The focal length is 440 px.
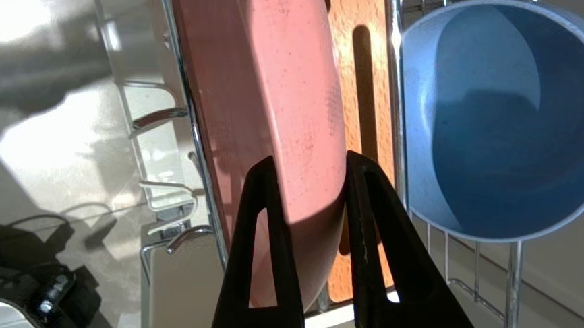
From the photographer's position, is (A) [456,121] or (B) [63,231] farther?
(B) [63,231]

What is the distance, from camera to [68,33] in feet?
2.218

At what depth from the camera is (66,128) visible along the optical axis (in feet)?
2.317

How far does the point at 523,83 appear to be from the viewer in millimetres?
243

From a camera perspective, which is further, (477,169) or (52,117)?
(52,117)

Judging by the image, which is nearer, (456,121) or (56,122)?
(456,121)

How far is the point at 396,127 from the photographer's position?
22.1 cm

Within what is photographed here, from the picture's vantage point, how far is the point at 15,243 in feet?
2.388

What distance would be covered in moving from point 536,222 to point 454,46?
109 millimetres

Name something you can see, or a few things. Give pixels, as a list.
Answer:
- brown strip (361,0)
- pink plate (264,81)

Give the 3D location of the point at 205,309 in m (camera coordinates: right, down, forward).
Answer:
(-0.056, 0.094, 0.275)

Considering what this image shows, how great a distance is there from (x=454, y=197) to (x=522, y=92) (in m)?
0.071

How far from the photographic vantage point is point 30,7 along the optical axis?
0.655 m

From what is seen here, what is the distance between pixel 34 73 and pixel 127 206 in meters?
0.256

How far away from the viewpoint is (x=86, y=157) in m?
0.723

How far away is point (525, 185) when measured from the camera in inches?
9.63

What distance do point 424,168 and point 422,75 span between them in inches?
2.34

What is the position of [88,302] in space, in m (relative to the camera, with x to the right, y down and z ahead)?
(-0.324, 0.220, 0.672)
